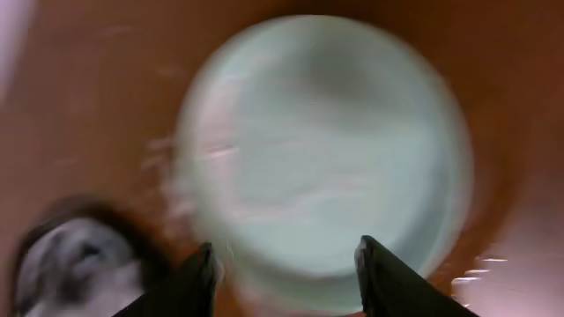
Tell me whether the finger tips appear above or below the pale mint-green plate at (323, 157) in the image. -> In the image, the finger tips are below the pale mint-green plate at (323, 157).
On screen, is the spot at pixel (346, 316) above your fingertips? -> No.
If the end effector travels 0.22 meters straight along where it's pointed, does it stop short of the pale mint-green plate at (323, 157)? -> No.
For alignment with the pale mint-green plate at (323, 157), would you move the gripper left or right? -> From what I can see, right.
